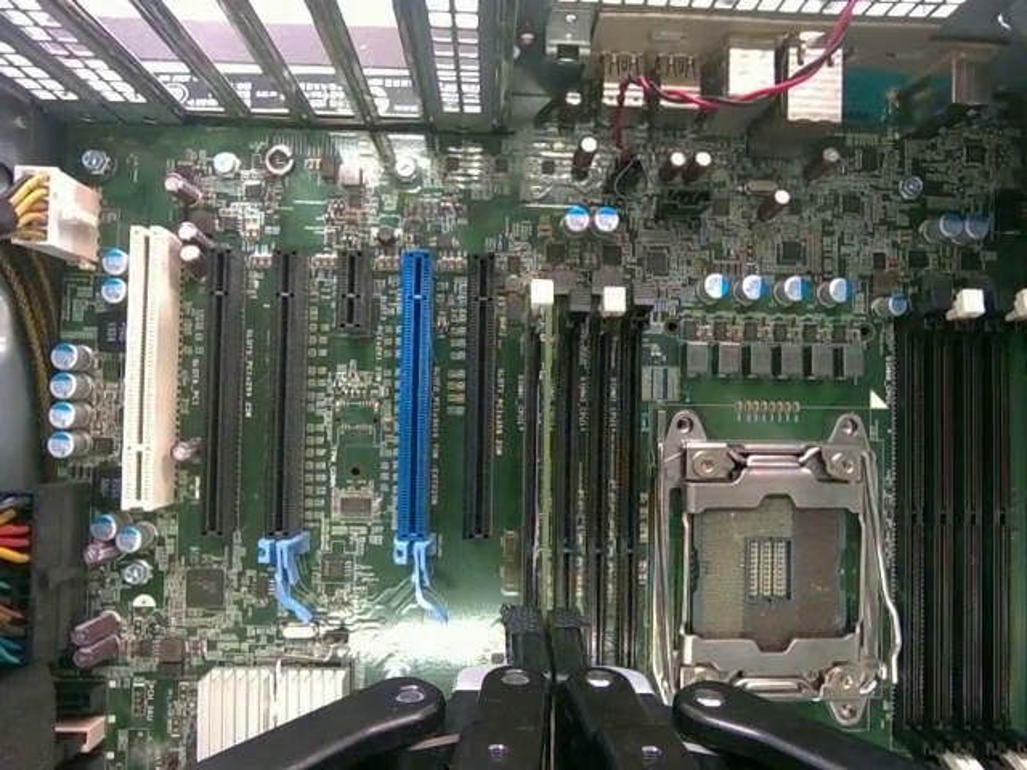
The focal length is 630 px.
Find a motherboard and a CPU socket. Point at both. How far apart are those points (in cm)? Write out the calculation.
Motherboard: at (539, 369), depth ~ 20.7 cm
CPU socket: at (772, 592), depth ~ 20.7 cm
Gap in the image plane ~ 10.6 cm
Depth gap = 20.7 - 20.7 = 0.0 cm
Distance = sqrt(gap in the image plane**2 + depth gap**2) = sqrt(10.6**2 + 0.0**2) = 10.6 cm
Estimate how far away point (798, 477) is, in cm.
20.5
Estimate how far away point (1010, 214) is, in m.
0.217
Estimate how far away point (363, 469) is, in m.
0.206
